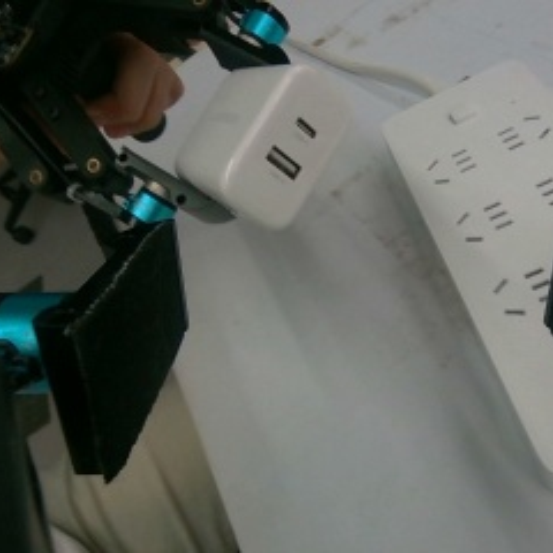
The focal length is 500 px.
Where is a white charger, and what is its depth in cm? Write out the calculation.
Location: (263, 139)
Endpoints: (224, 203), (310, 67)
Span in the image = sqrt((310 - 224)^2 + (203 - 67)^2) = 161 px
Physical span ≈ 4.8 cm
Distance from the camera = focal length * physical span / span in the image = 500 * 4.8 / 161 = 14.9 cm
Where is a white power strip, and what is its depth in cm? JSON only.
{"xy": [505, 167], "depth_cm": 24.2}
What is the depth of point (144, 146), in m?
0.467
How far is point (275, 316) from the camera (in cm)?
28.7
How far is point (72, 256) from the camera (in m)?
1.882
